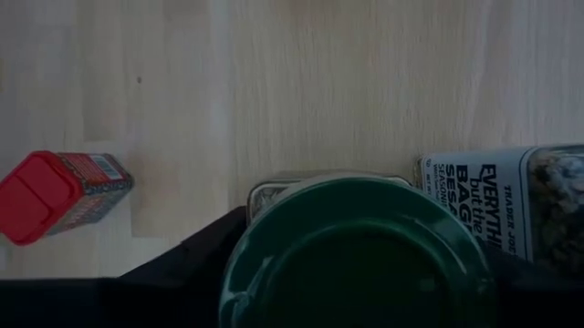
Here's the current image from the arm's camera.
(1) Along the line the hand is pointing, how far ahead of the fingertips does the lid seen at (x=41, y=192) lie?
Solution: 3.9in
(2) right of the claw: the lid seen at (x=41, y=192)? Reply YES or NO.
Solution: NO
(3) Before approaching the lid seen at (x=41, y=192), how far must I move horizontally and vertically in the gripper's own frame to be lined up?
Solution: left 7.7in, then down 1.6in
